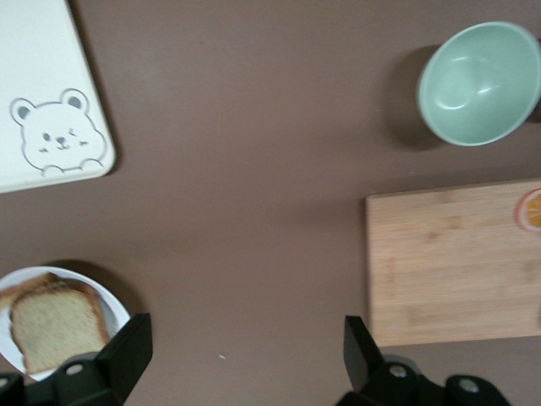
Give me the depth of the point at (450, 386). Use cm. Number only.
9.7
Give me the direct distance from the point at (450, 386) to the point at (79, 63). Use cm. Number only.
47.7
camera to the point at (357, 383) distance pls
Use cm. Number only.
12.2
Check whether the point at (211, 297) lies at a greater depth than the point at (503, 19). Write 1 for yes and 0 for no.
1
